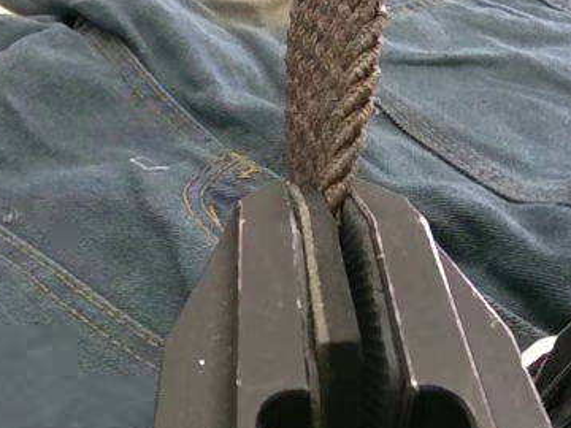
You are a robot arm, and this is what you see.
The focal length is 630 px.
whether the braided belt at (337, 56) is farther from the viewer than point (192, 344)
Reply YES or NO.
YES.
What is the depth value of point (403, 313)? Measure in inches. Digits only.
2.5
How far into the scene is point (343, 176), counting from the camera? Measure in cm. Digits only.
8.5
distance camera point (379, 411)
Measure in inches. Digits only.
2.5
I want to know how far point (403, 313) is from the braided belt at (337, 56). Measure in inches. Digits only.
1.8
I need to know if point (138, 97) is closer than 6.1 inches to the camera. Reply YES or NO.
NO.
